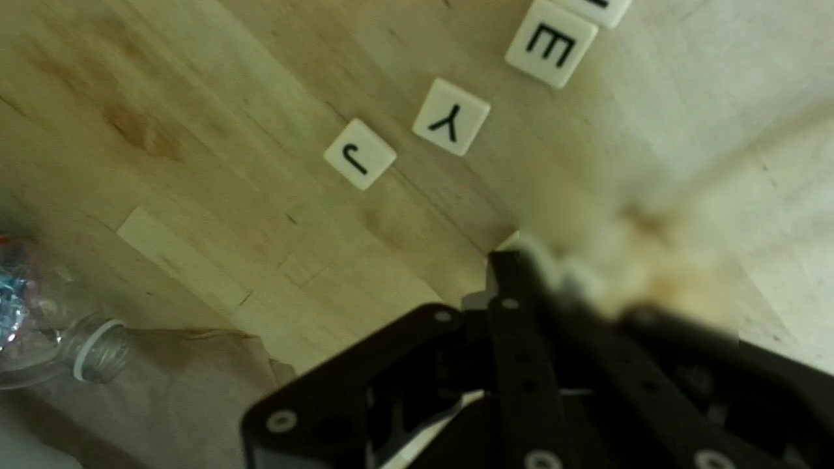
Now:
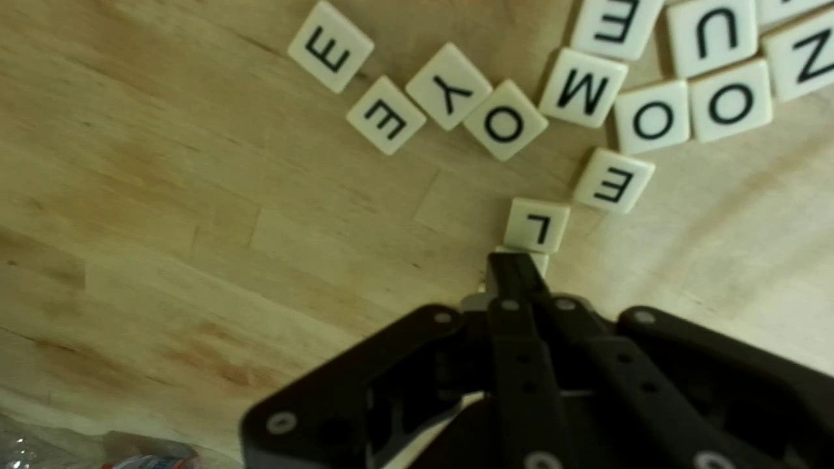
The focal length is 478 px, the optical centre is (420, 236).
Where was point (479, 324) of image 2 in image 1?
on the gripper
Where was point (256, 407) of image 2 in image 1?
on the gripper
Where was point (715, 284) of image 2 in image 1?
[798, 144]
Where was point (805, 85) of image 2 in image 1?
out of view
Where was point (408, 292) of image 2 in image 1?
[417, 46]
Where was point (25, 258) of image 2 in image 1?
out of view
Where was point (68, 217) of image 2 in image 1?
out of view
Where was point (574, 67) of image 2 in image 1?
out of view
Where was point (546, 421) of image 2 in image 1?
on the gripper
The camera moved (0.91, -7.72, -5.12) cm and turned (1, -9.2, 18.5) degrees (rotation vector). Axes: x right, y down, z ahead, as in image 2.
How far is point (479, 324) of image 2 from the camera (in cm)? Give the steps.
In image 1: it moves with the camera, so can't triangulate
Depth by eye ≈ 12.7 cm
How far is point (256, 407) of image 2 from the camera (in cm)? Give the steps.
In image 1: it moves with the camera, so can't triangulate
Depth by eye ≈ 9.0 cm
